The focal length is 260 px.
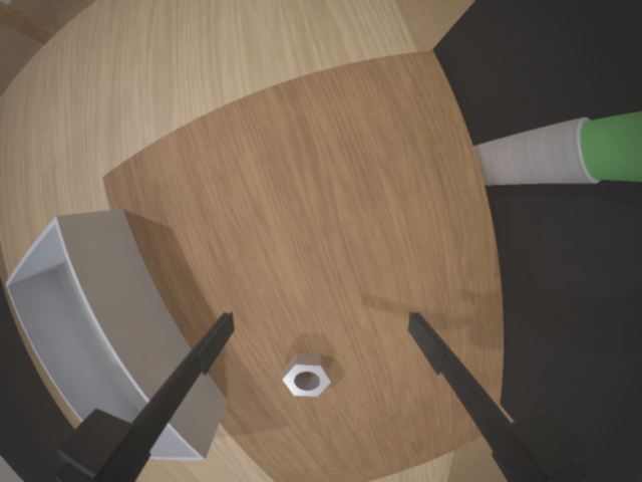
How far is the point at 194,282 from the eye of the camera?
0.711 feet

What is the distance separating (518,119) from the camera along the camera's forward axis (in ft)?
1.299

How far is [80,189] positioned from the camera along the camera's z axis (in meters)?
0.197

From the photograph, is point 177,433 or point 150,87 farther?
point 150,87

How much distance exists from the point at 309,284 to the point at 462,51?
0.698 meters

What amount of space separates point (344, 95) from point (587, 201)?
0.455 metres

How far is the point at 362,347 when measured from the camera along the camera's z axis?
0.232 metres

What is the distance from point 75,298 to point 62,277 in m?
0.034

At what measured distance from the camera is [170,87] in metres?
0.187

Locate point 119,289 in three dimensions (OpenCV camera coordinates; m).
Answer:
(-0.167, 0.040, 0.166)

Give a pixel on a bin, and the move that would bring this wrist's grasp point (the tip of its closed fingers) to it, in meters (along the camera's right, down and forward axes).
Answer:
[120, 322], offset (-0.157, 0.026, 0.037)

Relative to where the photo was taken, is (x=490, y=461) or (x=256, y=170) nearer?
(x=256, y=170)

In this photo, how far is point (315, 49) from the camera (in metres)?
0.188

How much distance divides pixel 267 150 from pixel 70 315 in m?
0.321

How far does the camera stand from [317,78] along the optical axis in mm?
192

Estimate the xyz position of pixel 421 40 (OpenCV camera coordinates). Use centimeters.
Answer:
(46.5, -92.3, 87.4)

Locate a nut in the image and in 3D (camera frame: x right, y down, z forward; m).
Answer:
[307, 383], at (-0.013, 0.140, 0.228)

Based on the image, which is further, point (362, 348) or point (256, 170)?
point (362, 348)

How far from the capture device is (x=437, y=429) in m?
0.260
